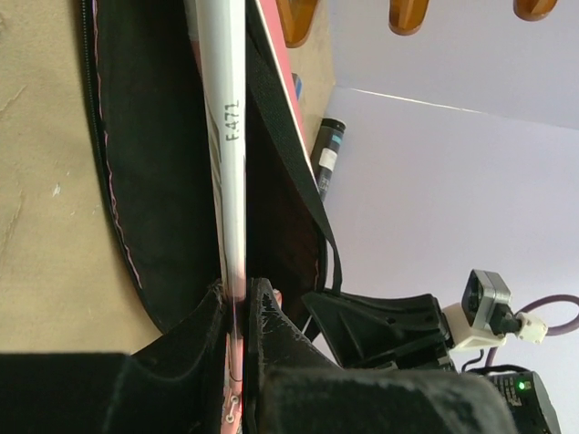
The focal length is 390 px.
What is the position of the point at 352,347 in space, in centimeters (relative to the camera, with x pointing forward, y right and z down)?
(36.4, 5.7, 12.1)

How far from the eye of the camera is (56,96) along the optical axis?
0.702 ft

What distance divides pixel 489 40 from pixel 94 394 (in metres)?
0.829

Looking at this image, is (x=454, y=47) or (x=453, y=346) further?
(x=454, y=47)

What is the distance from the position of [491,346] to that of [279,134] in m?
0.257

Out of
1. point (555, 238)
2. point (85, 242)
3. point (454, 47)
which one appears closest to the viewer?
point (85, 242)

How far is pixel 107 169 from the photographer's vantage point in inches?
10.29

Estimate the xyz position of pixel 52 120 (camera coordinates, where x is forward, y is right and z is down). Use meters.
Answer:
(0.216, -0.136, -0.055)

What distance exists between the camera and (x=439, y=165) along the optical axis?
94.7cm

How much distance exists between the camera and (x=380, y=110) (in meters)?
0.996

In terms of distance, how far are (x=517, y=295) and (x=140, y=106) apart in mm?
874

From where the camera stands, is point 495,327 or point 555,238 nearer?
point 495,327

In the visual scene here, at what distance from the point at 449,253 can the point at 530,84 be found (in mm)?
379

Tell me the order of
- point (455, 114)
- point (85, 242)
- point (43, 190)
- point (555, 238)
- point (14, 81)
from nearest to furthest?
point (14, 81)
point (43, 190)
point (85, 242)
point (555, 238)
point (455, 114)

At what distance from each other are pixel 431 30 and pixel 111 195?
66.5 cm

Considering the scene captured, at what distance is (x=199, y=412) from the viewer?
7.6 cm

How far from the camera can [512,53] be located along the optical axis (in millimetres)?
722

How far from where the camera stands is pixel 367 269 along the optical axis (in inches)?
36.30

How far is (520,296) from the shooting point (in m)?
0.861

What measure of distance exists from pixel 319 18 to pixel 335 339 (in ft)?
1.822

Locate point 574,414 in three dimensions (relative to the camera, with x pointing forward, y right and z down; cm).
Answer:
(80.4, 56.7, 39.4)

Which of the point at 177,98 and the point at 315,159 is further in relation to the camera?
the point at 315,159

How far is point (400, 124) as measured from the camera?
98.1 centimetres
